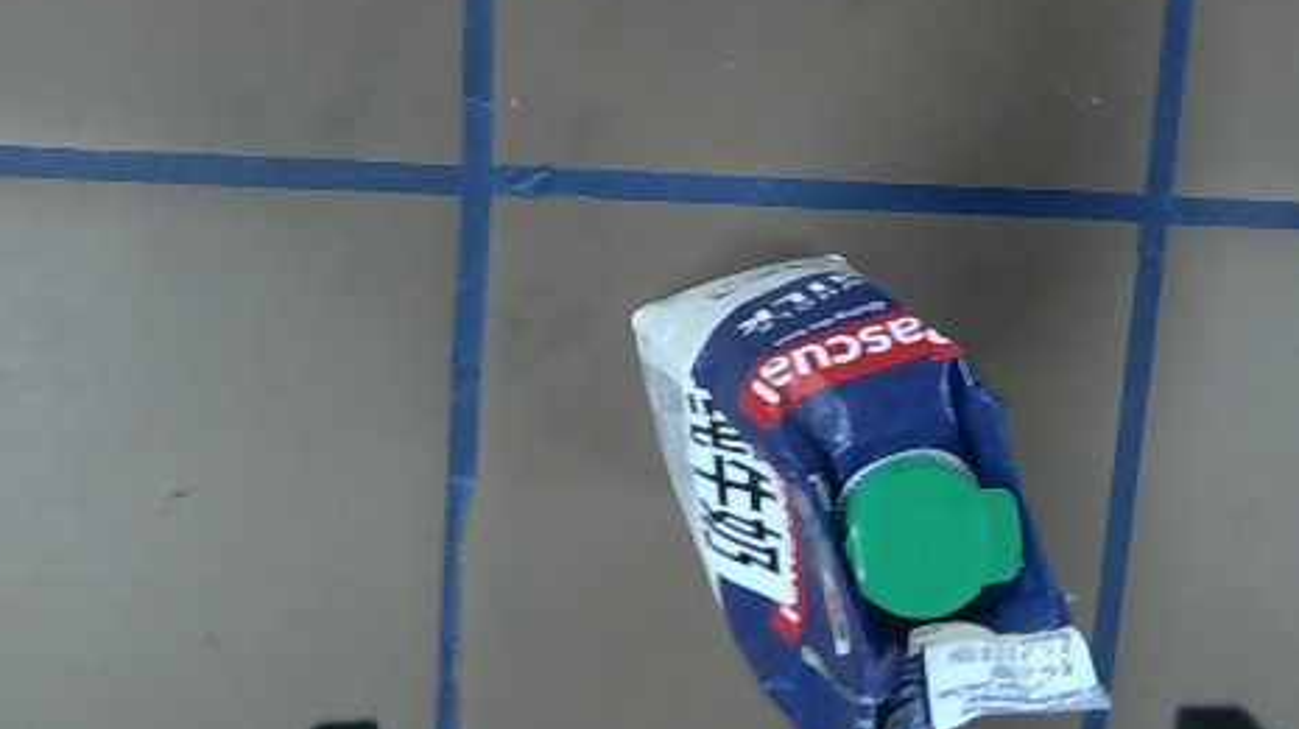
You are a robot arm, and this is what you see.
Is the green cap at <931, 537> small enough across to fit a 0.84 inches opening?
no
